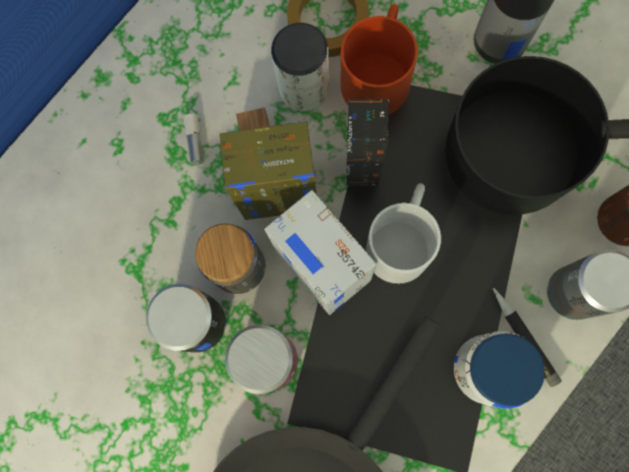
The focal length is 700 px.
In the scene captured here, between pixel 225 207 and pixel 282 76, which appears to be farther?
pixel 225 207

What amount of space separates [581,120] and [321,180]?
0.32 meters

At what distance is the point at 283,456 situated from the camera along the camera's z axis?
836 mm

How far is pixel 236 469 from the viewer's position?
0.82 m

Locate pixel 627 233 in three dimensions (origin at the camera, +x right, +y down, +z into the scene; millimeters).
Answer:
(358, -3, 821)

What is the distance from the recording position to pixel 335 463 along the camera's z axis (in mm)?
833

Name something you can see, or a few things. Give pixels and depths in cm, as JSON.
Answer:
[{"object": "box", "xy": [366, 141], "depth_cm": 72.1}, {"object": "pot", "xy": [536, 134], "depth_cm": 89.9}, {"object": "jar", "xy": [499, 370], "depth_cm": 74.8}]

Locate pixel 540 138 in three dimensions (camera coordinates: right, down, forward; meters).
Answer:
(0.284, -0.123, 0.898)

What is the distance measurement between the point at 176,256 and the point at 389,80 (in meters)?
0.36

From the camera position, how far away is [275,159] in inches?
29.13

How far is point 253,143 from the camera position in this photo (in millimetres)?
744

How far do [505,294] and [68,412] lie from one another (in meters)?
0.56

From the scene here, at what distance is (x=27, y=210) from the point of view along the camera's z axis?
0.91m

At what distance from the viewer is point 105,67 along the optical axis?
0.94 m

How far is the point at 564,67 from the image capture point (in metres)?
0.82

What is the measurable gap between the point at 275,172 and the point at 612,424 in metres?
1.11
